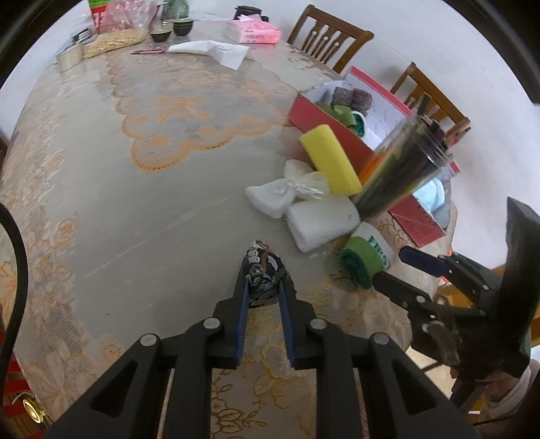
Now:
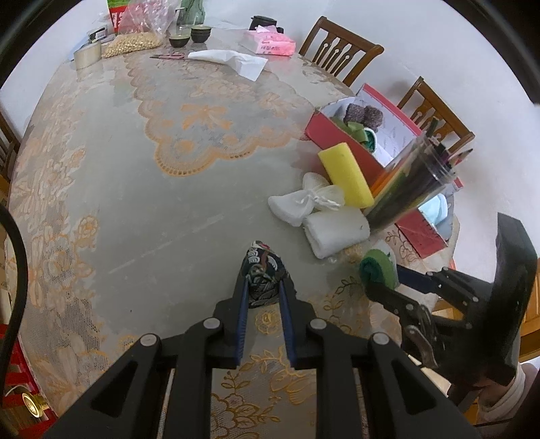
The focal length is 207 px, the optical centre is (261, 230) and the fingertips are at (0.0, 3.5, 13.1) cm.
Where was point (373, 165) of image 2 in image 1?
[360, 149]
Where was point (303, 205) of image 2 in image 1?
[283, 194]
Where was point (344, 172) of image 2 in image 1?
[327, 156]
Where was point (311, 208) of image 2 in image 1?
[292, 198]
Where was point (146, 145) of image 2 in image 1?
[122, 142]
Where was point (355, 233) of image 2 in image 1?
[342, 223]
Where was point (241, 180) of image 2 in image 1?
[217, 172]
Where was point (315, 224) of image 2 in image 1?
[297, 215]
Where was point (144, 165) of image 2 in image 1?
[119, 163]
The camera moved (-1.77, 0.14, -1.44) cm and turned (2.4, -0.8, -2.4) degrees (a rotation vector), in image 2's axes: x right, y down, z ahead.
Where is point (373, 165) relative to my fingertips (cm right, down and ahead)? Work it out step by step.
In image 1: (360, 149)
Lens distortion: too large to triangulate
Depth: about 23.3 cm
Right of the camera: about 14.7 cm
Down from the camera: about -8.5 cm
Offset = (right, down, depth) - fingertips = (14.7, -8.5, 23.3) - (0.0, 3.5, 13.1) = (14.7, -12.0, 10.2) cm
Between the fingers? no
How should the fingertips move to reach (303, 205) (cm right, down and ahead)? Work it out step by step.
In image 1: (283, 194)
Lens distortion: small
Corrected for the turn = (283, 194) rotated by (-2.4, 0.8, 2.4) degrees = (287, 204)
Parallax in x = 287 - 303 = -16 px
Pixels from centre = 287 - 261 = 26 px
Depth = (focal length * move right - pixels from centre * move ahead) / parallax = (207 * (-1.77) - 26 * (-1.44)) / (-16) = (-366.39 - (-37.44)) / (-16) = -328.95 / (-16) = 20.6 cm
Right of the camera = (x - centre x) * depth / focal length = (303 - 261) * 20.6 / 207 = 4.2 cm
Down from the camera = (y - centre y) * depth / focal length = (205 - 230) * 20.6 / 207 = -2.5 cm
Offset = (right, down, depth) - fingertips = (4.2, -2.5, 20.6) - (0.0, 3.5, 13.1) = (4.2, -6.0, 7.5) cm
Between the fingers? no
